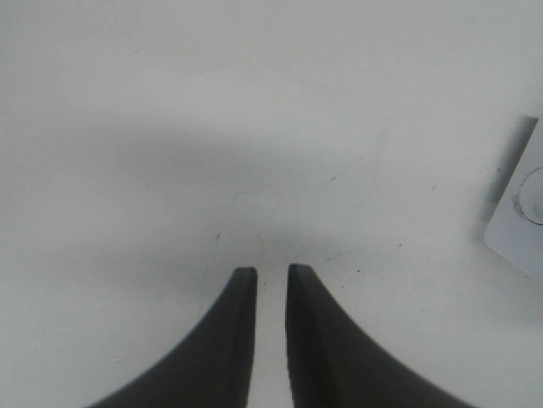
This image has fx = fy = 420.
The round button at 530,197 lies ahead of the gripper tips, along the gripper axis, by 13.9 centimetres.
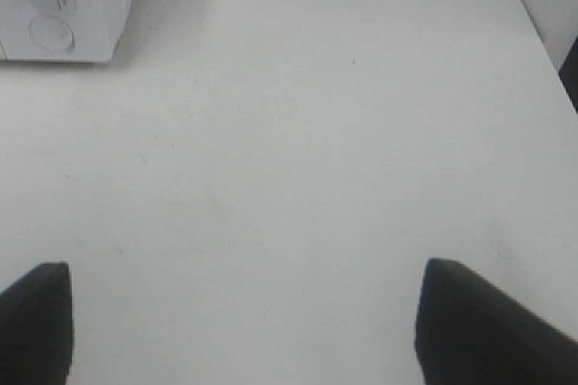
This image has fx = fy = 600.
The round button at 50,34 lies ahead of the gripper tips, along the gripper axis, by 40.9 centimetres.
